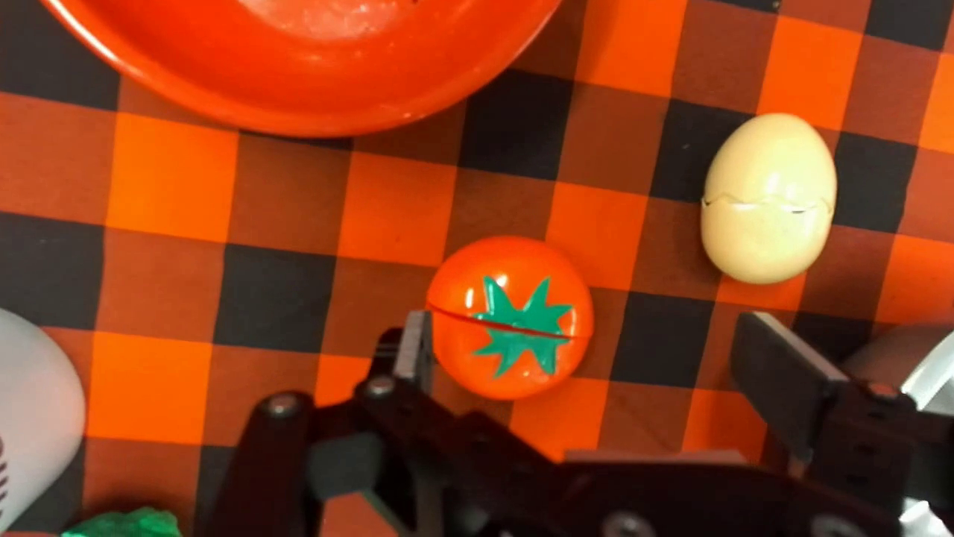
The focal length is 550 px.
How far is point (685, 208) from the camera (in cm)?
22.9
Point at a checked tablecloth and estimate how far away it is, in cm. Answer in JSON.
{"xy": [279, 297], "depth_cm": 21.0}
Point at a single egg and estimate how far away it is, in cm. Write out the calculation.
Pixel: (768, 198)
Endpoints: (751, 283), (787, 114)
Apparent size = √((787 − 751)² + (283 − 114)²) = 173 px
True size ≈ 6.3 cm
Distance from the camera = focal length × true size / apparent size = 550 × 6.3 / 173 = 20.0 cm
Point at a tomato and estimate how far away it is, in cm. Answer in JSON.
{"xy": [512, 318], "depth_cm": 18.4}
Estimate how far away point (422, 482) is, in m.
0.099
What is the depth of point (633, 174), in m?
0.224
